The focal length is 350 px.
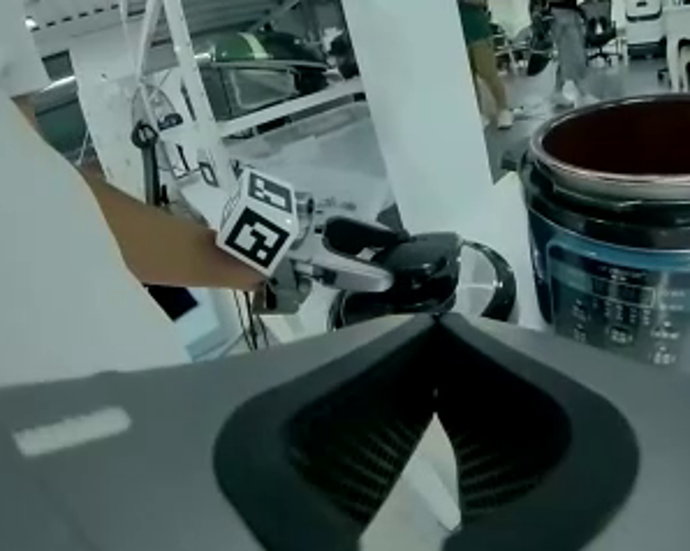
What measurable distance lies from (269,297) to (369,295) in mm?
118

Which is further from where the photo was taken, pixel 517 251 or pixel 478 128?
pixel 478 128

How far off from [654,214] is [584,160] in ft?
0.529

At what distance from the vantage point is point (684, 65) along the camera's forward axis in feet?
4.644

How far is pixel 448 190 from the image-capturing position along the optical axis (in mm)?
1004

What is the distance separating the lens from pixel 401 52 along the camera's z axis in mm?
783

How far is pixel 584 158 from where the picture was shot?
277 mm

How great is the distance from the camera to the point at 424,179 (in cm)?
98.2

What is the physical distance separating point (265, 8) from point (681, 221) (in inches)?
69.27

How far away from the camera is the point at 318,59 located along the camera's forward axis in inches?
38.81

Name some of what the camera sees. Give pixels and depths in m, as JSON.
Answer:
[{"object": "cooker", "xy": [661, 225], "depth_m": 0.147}]

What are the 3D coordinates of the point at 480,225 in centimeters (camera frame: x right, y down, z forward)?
(23.5, -7.9, 58.6)

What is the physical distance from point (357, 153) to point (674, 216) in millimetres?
1033

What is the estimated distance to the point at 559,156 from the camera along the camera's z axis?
26.6 centimetres

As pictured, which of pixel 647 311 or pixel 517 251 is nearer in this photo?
pixel 647 311

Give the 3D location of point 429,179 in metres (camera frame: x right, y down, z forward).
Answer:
(0.241, -0.273, 0.980)

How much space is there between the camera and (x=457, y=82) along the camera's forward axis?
0.856 m

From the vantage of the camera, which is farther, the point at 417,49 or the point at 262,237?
the point at 417,49
